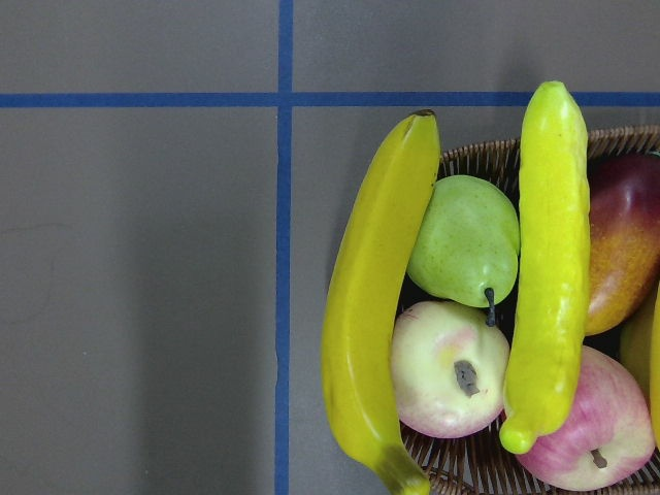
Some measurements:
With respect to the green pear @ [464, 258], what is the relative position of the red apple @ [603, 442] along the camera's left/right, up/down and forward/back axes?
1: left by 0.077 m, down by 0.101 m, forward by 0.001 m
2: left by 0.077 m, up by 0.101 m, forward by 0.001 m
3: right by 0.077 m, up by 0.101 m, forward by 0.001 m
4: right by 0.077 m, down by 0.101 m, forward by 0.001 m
4: right by 0.077 m, down by 0.101 m, forward by 0.001 m
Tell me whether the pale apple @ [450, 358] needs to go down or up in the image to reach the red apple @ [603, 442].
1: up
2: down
2: down
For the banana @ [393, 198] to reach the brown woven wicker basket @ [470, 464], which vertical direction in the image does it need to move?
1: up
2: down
2: down
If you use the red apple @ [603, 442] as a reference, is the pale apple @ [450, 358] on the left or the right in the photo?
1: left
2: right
1: left
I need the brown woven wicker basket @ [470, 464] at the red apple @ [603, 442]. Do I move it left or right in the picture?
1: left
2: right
2: right
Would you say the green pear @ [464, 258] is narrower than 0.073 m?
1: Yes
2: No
1: Yes
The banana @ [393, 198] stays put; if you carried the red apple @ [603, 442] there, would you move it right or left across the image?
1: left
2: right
1: left
